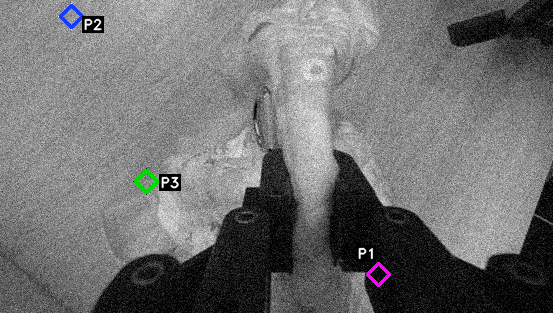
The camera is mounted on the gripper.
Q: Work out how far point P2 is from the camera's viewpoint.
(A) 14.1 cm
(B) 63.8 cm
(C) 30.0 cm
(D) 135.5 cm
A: (C)
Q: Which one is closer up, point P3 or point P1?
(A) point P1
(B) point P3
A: (A)
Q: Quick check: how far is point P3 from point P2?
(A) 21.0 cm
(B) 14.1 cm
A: (A)
